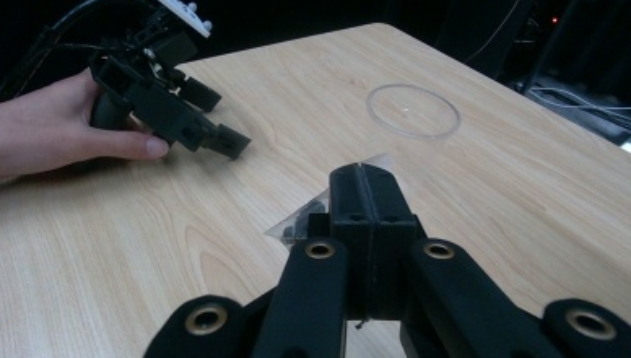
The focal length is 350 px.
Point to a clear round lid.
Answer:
[412,109]

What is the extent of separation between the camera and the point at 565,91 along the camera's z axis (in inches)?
74.68

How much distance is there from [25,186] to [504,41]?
169.8 centimetres

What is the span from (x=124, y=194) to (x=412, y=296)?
0.285m

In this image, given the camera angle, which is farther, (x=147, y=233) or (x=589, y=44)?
(x=589, y=44)

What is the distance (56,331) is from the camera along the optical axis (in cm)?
21.6

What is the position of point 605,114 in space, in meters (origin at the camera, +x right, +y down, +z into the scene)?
(1.482, -0.328, 1.757)

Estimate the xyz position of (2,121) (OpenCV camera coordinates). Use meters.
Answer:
(-0.212, -0.039, 0.243)

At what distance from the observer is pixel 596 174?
37.6cm

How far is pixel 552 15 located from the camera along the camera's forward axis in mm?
1696

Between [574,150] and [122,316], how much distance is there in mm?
479

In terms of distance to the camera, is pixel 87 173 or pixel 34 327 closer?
pixel 34 327

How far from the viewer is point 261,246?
27.3 cm

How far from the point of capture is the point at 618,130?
166.8 cm

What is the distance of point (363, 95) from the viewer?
0.447 meters

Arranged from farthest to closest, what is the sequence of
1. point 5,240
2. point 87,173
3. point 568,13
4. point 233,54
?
point 568,13 > point 233,54 > point 87,173 > point 5,240

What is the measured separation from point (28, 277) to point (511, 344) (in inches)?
11.51

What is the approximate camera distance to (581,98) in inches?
73.53

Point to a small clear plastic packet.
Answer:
(300,220)
